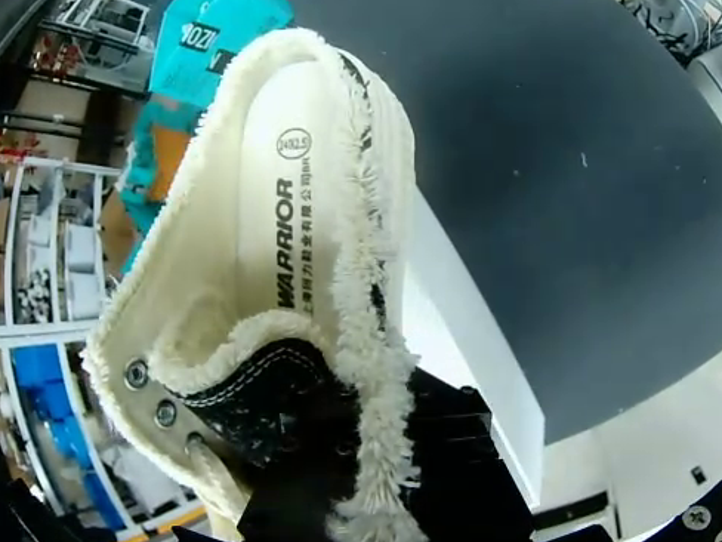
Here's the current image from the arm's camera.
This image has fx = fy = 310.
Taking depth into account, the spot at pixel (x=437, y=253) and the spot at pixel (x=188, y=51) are fifty-seven centimetres apart.
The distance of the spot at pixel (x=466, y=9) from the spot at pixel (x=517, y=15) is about seven centimetres.
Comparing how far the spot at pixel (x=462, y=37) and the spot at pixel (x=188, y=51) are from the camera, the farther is the spot at pixel (x=188, y=51).
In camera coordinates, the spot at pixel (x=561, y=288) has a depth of twenty-six centimetres.
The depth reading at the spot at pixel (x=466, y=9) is twenty-eight centimetres.
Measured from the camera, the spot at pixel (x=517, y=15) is twenty-five centimetres away.
